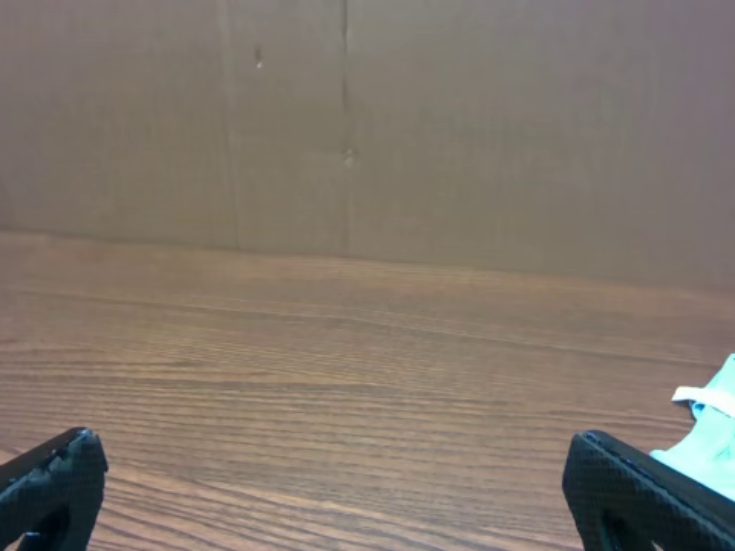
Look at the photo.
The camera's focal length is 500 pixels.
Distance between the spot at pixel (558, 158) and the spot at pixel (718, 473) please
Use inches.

around 13.2 in

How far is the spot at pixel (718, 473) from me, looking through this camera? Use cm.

around 34.1 cm

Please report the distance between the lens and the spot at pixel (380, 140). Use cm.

around 57.2 cm

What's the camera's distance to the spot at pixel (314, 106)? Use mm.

around 565 mm

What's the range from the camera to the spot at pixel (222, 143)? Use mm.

around 599 mm

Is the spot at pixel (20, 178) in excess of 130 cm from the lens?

nope

